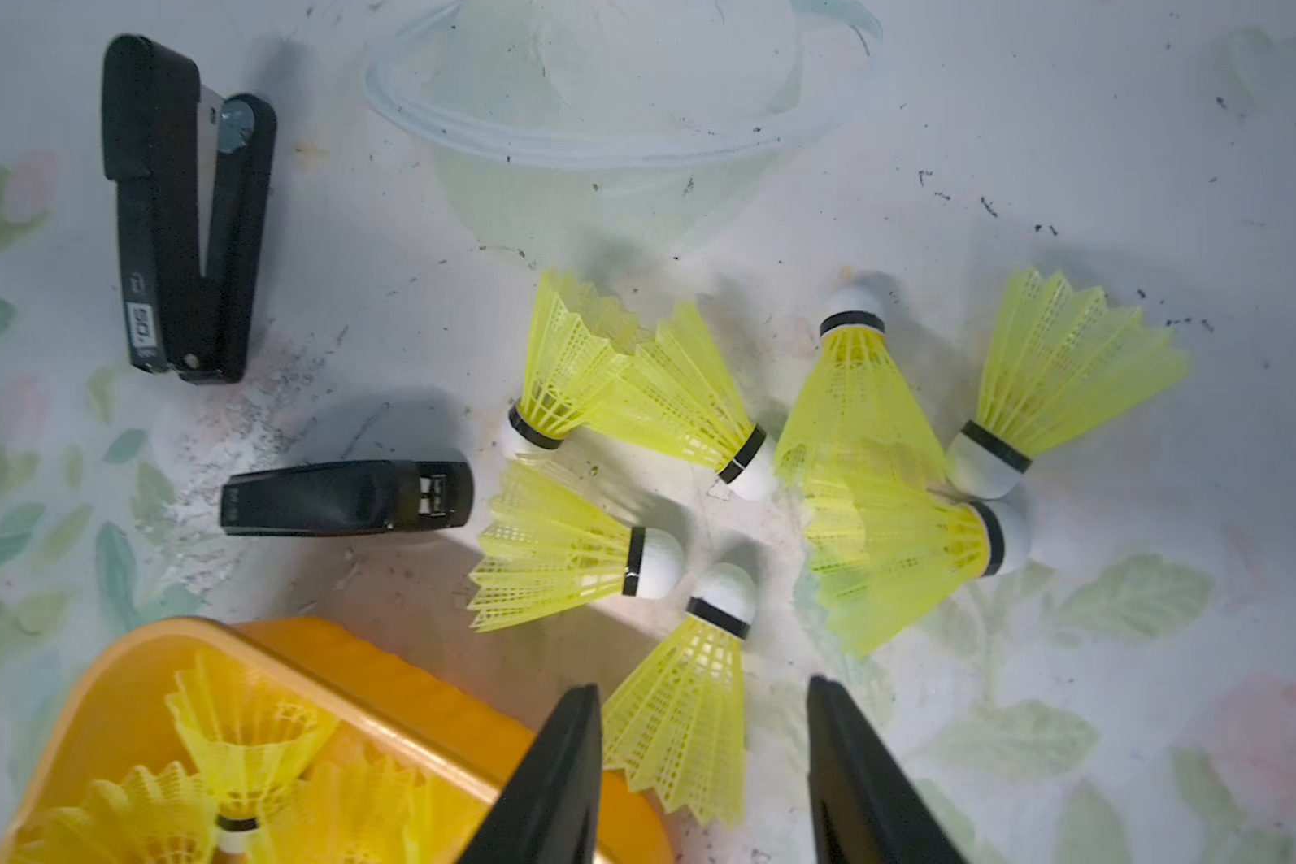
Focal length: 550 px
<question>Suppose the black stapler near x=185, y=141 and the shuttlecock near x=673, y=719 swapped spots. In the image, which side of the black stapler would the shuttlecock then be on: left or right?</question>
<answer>left</answer>
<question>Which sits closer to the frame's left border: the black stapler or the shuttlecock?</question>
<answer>the black stapler</answer>
